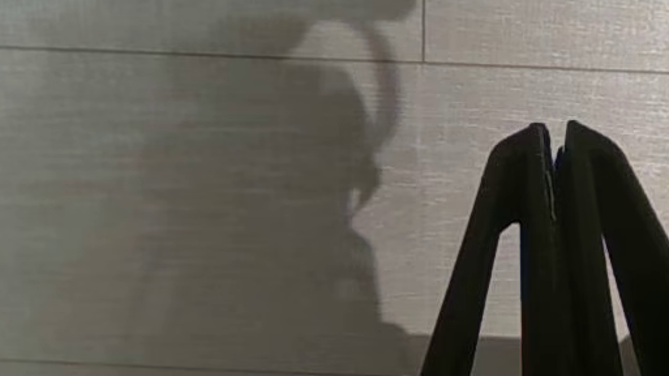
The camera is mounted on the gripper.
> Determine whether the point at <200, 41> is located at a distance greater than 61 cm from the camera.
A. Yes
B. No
B
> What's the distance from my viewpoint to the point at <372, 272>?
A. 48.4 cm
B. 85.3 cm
A
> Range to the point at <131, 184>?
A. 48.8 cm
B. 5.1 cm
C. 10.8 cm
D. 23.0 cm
A
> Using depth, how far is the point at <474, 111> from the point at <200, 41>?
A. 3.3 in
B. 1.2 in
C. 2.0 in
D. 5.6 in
D
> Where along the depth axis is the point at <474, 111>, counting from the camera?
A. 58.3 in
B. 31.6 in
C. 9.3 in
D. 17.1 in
D
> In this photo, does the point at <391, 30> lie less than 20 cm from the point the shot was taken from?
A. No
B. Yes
A
